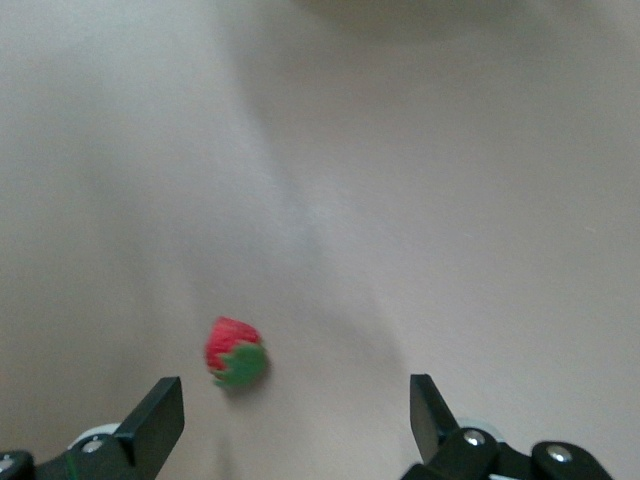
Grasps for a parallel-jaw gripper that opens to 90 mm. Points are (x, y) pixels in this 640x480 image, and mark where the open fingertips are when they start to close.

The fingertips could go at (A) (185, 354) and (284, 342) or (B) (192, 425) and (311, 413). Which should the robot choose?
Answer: A

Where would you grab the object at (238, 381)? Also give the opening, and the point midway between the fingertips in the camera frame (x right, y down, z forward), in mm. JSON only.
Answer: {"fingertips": [[177, 347], [294, 354]], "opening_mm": 65, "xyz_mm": [-47, 59, 208]}

